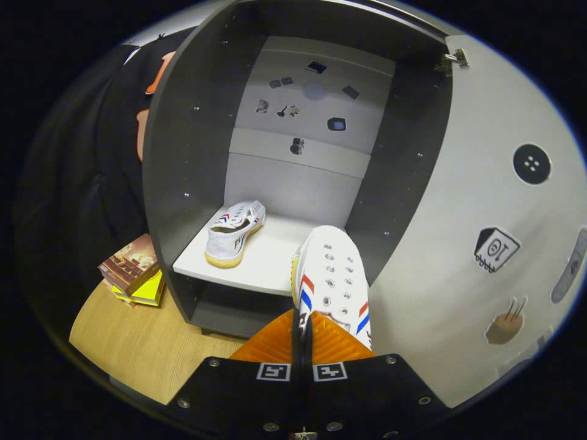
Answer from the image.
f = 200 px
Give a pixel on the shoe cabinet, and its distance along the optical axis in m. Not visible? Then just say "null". (x=194, y=153), 0.287 metres
